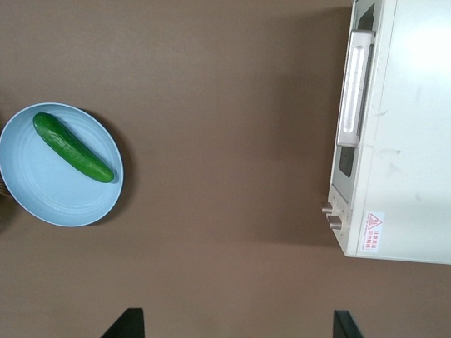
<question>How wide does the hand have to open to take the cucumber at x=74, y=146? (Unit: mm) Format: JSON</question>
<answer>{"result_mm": 41}</answer>
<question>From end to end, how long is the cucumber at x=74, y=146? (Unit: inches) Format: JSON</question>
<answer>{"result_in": 6.4}</answer>
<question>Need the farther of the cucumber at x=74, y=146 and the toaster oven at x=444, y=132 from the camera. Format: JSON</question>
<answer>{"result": "cucumber"}</answer>
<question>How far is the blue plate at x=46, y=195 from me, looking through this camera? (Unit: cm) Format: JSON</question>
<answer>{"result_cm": 60.6}</answer>
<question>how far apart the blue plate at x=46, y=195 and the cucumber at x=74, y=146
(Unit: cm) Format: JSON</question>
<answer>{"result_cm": 13.1}</answer>
